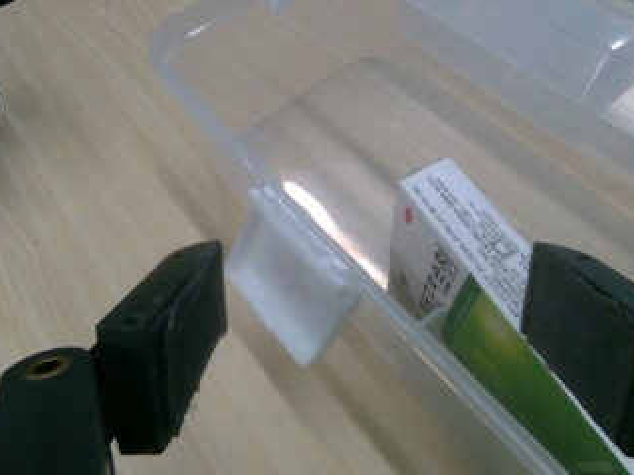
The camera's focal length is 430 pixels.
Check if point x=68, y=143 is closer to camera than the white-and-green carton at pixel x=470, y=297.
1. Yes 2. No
2. No
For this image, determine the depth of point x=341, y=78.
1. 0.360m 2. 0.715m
1. 0.360m
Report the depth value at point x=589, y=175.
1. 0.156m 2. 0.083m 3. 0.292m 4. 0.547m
3. 0.292m
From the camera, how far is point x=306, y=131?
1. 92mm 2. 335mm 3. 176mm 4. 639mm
2. 335mm
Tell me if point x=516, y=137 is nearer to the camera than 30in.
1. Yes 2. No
1. Yes
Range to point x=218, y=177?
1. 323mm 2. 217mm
1. 323mm
